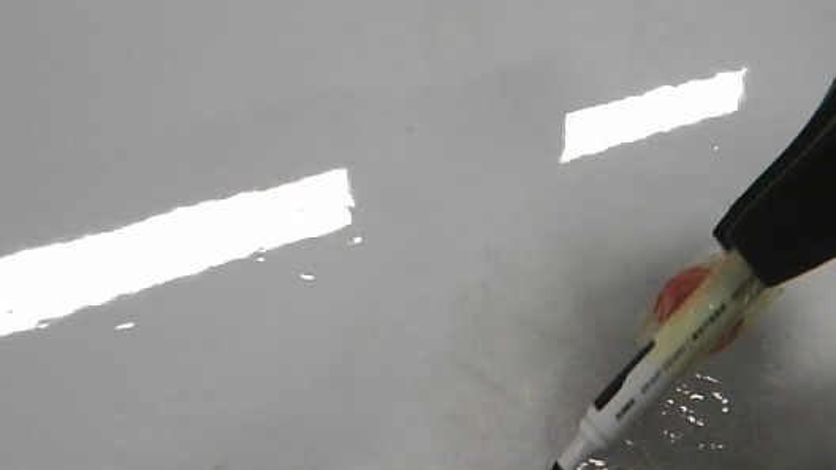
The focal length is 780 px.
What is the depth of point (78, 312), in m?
0.212
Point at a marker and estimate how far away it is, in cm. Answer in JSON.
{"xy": [713, 310], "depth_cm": 24.7}
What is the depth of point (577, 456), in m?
0.268
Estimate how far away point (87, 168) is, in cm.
22.8
